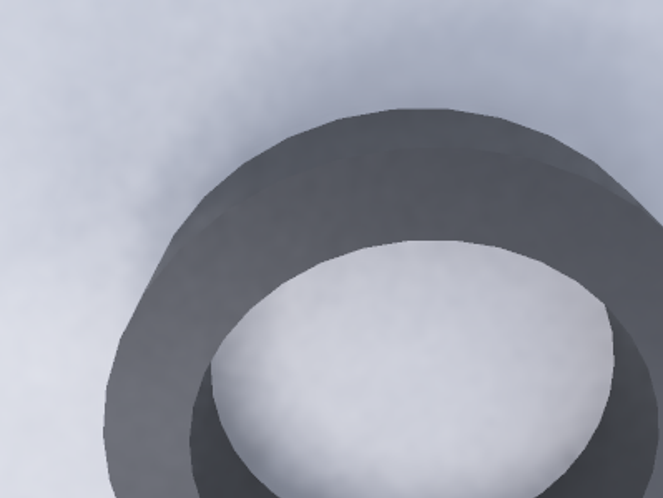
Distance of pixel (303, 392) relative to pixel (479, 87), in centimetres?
6.5 cm
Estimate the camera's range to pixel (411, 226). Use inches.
4.7 in
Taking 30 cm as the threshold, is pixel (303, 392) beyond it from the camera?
no
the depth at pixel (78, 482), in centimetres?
16.7 cm
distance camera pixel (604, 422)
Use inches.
6.2 in
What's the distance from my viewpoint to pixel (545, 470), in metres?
0.165 m
